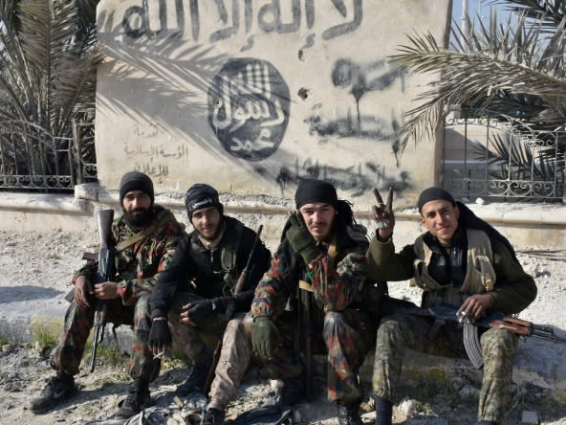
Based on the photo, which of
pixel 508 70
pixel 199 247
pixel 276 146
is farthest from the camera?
pixel 276 146

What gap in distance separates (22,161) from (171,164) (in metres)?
2.31

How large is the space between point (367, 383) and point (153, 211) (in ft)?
4.82

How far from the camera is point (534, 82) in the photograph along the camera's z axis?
5.07 meters

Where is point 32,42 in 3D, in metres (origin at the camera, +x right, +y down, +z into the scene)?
(-2.60, -1.76, 6.68)

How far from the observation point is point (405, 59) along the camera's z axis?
5023 millimetres

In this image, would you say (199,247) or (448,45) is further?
(448,45)

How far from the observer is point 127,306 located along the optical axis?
347 cm

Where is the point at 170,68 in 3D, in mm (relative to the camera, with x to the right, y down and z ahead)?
(-1076, -1380, 6143)

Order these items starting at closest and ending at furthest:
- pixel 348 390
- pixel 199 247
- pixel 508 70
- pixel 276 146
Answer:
pixel 348 390 → pixel 199 247 → pixel 508 70 → pixel 276 146

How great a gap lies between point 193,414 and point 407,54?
3316mm

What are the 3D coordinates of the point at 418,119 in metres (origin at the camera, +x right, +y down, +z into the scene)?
(1.11, -0.77, 5.23)

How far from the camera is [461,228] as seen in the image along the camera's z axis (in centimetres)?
287

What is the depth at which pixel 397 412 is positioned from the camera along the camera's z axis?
3.01 m

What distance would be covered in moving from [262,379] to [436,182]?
275cm

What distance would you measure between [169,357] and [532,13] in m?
4.89

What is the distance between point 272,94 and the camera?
5.83 metres

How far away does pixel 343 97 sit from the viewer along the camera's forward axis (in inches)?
220

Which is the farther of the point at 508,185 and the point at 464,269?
the point at 508,185

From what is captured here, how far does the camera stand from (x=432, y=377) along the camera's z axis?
3.11 metres

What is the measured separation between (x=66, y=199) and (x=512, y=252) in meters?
5.10

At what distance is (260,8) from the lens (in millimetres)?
5747

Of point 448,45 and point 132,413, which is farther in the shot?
point 448,45
